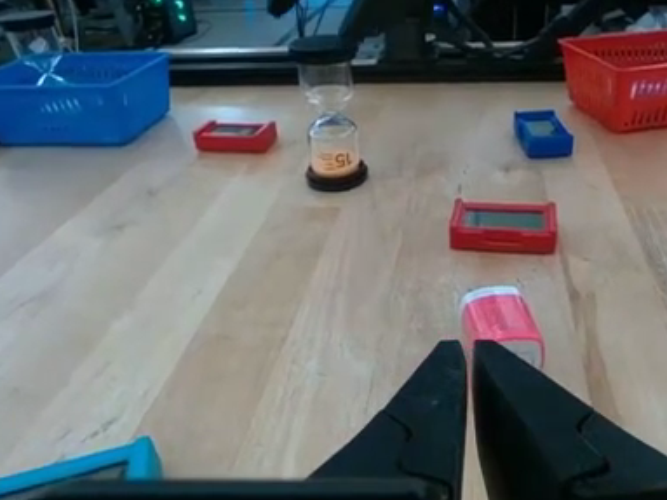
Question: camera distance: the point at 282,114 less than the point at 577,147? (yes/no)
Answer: No

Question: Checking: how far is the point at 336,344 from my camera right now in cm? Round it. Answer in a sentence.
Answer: Its depth is about 27 cm.

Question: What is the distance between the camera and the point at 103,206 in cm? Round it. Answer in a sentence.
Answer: That's 43 cm.

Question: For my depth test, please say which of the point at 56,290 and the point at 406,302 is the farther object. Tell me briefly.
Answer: the point at 56,290

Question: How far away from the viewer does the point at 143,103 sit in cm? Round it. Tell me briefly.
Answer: Roughly 55 cm.

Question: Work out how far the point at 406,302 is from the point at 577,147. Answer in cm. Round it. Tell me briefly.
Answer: About 24 cm, straight-line.

